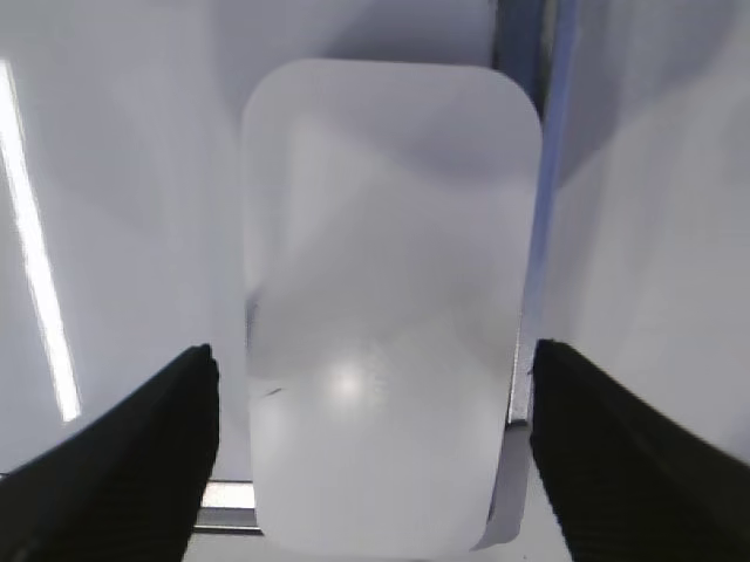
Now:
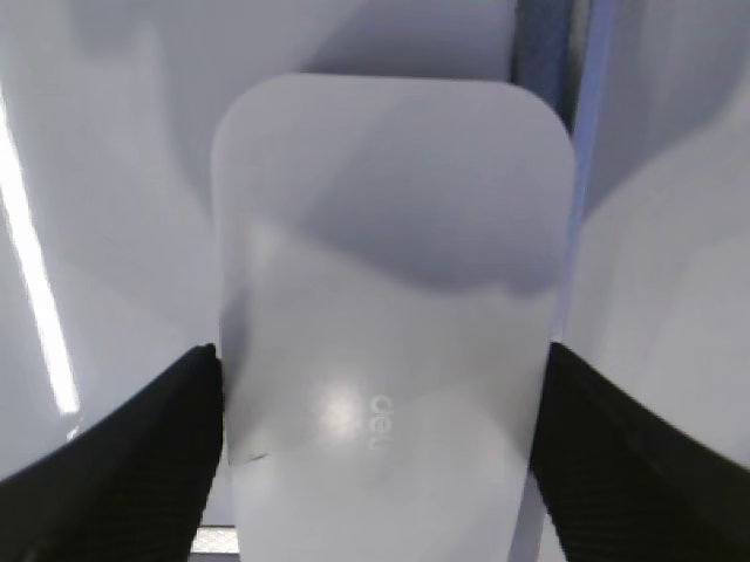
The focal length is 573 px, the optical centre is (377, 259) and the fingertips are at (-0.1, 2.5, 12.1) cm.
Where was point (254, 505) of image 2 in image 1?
[269, 442]
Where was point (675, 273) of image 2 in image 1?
[644, 245]
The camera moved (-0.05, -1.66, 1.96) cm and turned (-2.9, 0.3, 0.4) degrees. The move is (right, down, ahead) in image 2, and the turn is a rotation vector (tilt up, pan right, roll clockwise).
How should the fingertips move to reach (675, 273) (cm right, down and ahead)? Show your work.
In image 1: (644, 245)
Lens distortion: small
Corrected for the turn = (644, 245) rotated by (2.9, -0.3, -0.4) degrees = (641, 214)
Parallax in y = 214 - 273 = -59 px
Pixels from centre = 214 - 259 = -45 px
Depth = (focal length * move down - pixels from centre * move ahead) / parallax = (573 * (-1.66) - (-45) * 1.96) / (-59) = (-951.18 - (-88.2)) / (-59) = -862.98 / (-59) = 14.6 cm
Right of the camera = (x - centre x) * depth / focal length = (675 - 377) * 14.6 / 573 = 7.6 cm
Down from the camera = (y - centre y) * depth / focal length = (273 - 259) * 14.6 / 573 = 0.4 cm
Offset = (right, down, depth) - fingertips = (7.6, 0.4, 14.6) - (-0.1, 2.5, 12.1) = (7.7, -2.1, 2.5) cm
Would closing now pinch that exact spot? no
